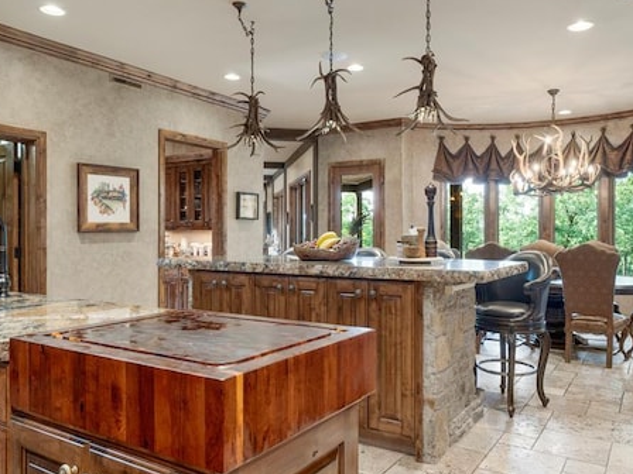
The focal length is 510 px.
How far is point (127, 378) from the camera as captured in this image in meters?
1.09

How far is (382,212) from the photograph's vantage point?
7.42 m

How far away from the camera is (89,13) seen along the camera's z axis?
3864mm

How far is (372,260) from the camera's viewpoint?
3654 mm

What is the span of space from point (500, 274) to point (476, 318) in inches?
33.4

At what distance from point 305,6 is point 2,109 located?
99.6 inches

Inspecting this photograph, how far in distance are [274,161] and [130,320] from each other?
363 inches

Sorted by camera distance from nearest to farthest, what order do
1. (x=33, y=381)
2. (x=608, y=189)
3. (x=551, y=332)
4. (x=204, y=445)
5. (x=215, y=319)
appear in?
(x=204, y=445)
(x=33, y=381)
(x=215, y=319)
(x=551, y=332)
(x=608, y=189)

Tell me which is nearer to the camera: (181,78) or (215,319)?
(215,319)

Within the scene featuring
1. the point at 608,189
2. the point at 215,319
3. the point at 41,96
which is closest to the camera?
the point at 215,319

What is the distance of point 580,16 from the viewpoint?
149 inches

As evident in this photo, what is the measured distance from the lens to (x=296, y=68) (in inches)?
202

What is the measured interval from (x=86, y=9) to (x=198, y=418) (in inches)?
147

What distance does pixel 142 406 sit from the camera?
1070 millimetres

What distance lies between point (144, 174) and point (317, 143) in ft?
11.3

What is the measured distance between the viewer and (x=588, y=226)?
23.7 ft

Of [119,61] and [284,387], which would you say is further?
[119,61]

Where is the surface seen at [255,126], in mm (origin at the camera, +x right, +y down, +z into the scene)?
(-481, -877, 4067)

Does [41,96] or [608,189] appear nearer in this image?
[41,96]

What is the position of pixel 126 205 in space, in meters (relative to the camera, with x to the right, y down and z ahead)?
(-1.83, -0.31, 5.04)

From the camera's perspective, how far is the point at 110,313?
5.98ft

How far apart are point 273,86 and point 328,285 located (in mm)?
3419

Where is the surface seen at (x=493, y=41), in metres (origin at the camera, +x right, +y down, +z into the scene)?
(1.52, -1.67, 4.29)
